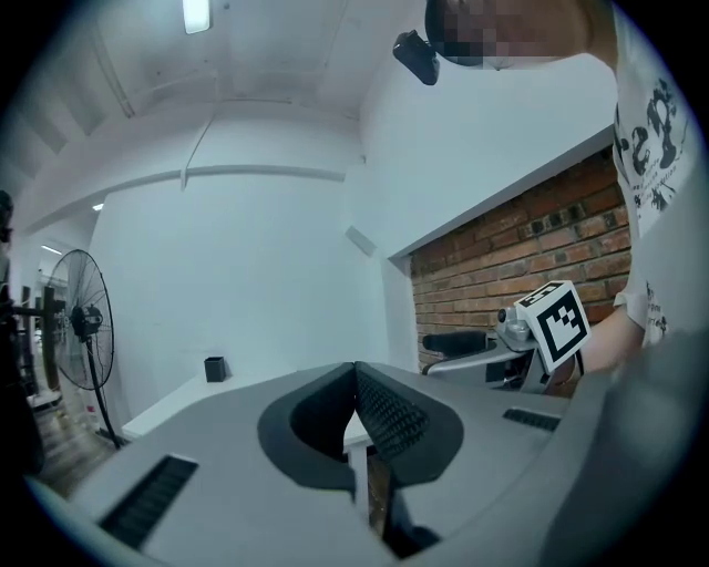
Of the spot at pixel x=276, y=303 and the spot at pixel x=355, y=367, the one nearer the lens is the spot at pixel x=355, y=367.
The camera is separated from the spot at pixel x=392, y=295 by 106.4 centimeters.
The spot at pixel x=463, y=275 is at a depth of 72.4 centimeters.
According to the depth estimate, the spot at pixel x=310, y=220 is 114.6 centimeters from the camera.
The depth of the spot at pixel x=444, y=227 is 69.5 centimeters.
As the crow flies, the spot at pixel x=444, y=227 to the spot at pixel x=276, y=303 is 102.0 centimeters.
